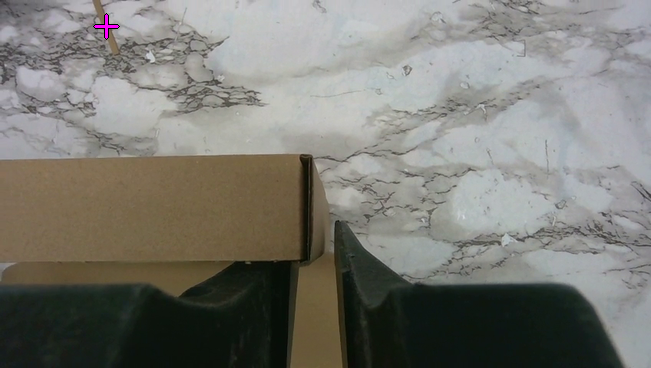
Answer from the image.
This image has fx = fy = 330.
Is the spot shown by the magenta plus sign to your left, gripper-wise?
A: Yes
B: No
A
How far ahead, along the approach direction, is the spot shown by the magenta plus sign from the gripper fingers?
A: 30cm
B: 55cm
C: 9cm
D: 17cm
D
